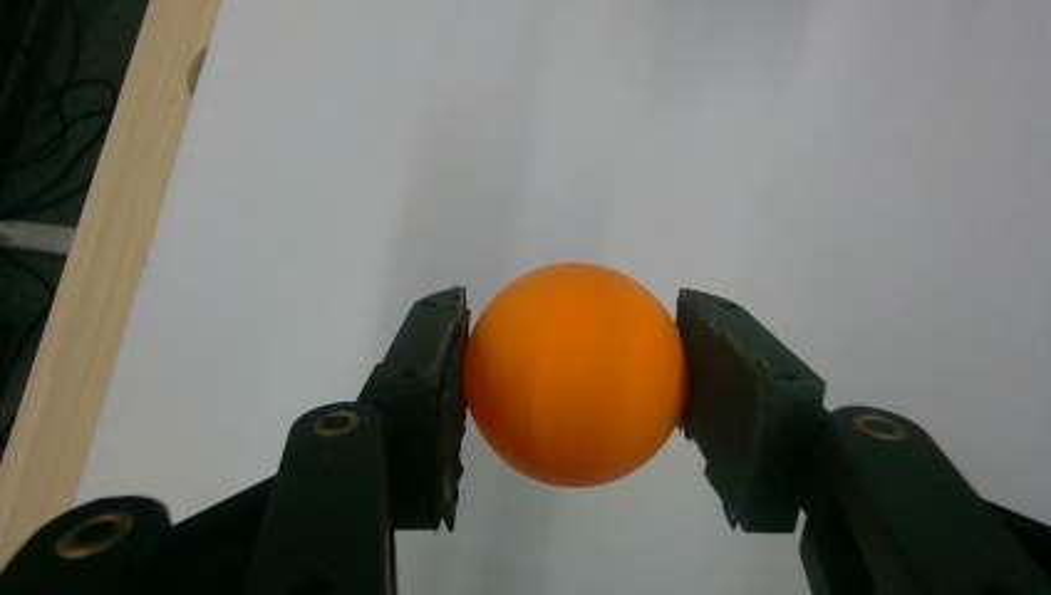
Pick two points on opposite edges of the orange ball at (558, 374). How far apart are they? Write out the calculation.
True size ≈ 3.3 cm
Opposite edges: (464, 374), (685, 374)
Apparent size = 685 - 464 = 221 px
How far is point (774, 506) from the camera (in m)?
0.072
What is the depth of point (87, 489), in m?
0.319
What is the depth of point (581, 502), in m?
0.250
